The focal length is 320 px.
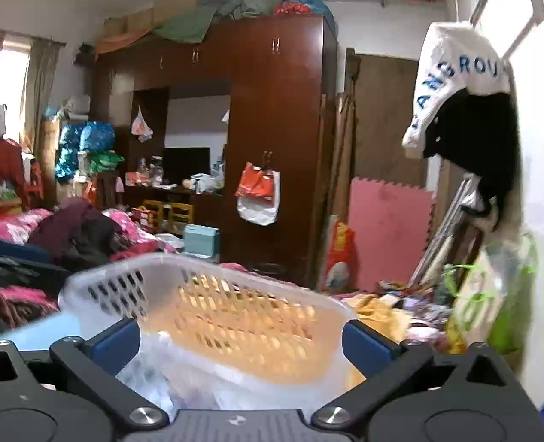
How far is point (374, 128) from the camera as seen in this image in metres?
2.62

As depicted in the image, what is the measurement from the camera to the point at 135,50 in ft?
9.29

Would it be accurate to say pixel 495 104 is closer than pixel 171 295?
No

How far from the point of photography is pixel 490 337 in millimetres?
677

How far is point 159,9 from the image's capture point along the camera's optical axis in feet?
8.81

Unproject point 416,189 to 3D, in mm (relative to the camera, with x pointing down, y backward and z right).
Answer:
(-278, -2480, 1208)

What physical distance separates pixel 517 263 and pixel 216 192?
2.35 meters

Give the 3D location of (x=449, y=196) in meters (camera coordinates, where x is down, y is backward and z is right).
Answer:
(-0.225, -2.372, 1.476)

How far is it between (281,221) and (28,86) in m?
3.23

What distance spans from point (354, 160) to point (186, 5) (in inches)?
87.40

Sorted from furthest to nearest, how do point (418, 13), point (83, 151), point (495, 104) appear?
point (83, 151)
point (418, 13)
point (495, 104)

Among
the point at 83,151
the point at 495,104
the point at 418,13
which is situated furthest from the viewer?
the point at 83,151

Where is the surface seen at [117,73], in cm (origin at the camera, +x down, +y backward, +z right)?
(-165.6, -295.3, -163.3)

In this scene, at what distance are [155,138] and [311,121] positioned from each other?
1805 millimetres

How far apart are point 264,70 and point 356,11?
120.4 cm

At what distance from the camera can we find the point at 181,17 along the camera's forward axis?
2561 mm

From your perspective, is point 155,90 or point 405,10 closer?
point 405,10

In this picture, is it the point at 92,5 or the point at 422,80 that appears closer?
the point at 422,80

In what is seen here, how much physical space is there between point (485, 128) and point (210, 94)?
262.6cm

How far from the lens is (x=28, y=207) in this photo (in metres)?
2.45

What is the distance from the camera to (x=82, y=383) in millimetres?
59

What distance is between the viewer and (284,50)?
2310 mm

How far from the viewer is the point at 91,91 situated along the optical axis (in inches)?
124.44
